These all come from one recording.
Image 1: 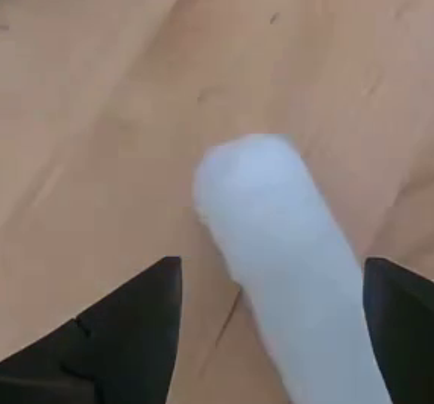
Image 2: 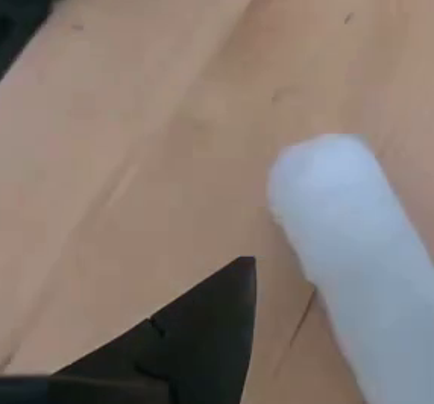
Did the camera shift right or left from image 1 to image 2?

Left.

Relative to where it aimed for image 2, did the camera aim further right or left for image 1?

Right.

